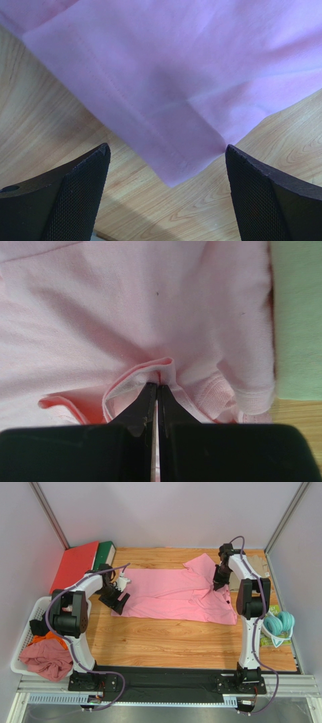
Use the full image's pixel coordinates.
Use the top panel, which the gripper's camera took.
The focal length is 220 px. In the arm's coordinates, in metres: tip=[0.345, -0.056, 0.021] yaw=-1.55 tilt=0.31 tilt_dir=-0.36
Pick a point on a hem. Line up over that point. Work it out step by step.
Hem: pixel (142, 125)
Spot straight below the gripper: (165, 141)
Offset right in the picture ~ -0.016 m
Offset up in the picture ~ 0.015 m
Picture right, in the arm's axes = (cos(yaw), sin(yaw)) = (cos(-1.55), sin(-1.55)) = (0.021, -1.000)
Picture up, in the arm's axes = (-sin(yaw), cos(yaw)) = (1.000, 0.021)
Move = offset right * picture right + offset up * picture up = -0.016 * (0.021, -1.000) + 0.015 * (1.000, 0.021) = (0.015, 0.016) m
Goal = tip + move = (0.345, -0.056) + (0.015, 0.016) = (0.360, -0.040) m
Length of the move = sqrt(0.015**2 + 0.016**2) = 0.022 m
Lined up before the move (within 0.02 m)? 0.022 >= 0.02, so no
